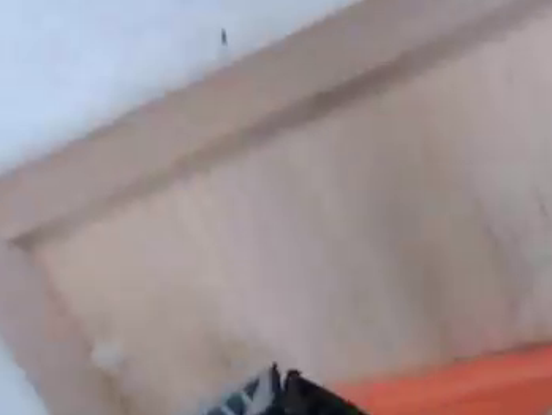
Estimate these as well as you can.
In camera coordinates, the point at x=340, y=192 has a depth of 12.0 centimeters.
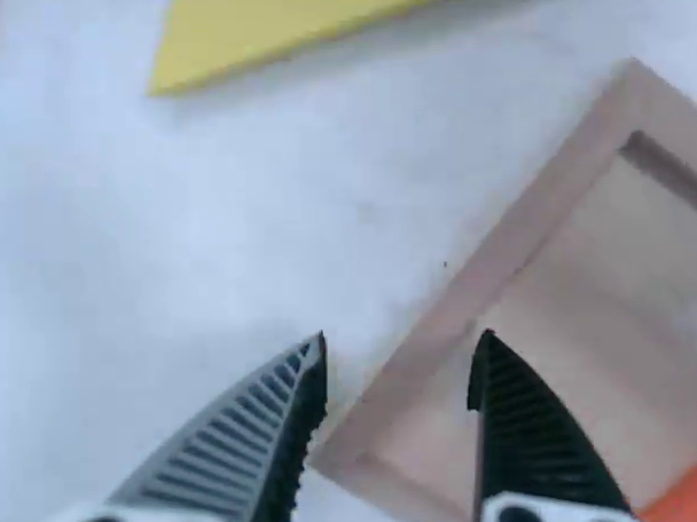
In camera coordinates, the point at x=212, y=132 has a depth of 12.2 centimeters.
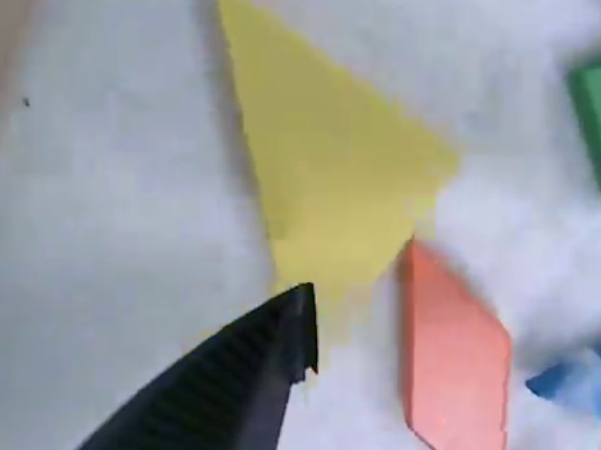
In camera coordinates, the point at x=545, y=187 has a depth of 14.1 centimeters.
